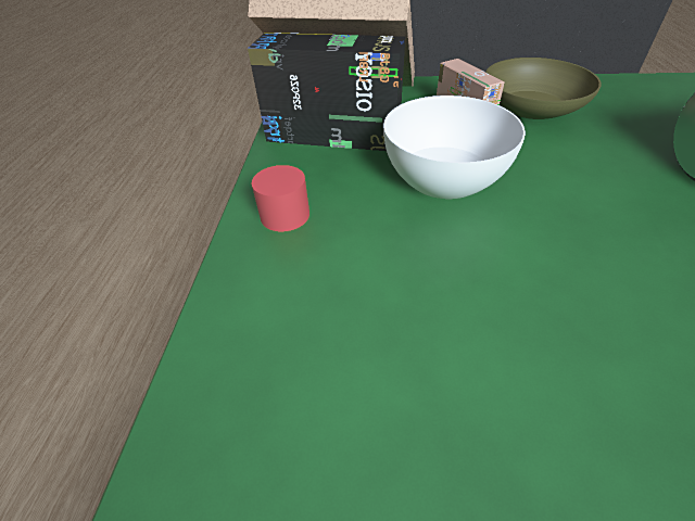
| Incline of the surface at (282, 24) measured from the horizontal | 39° |
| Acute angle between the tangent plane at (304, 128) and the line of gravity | 0° |
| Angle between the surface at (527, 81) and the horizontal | 40° |
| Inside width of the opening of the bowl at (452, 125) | 4 inches |
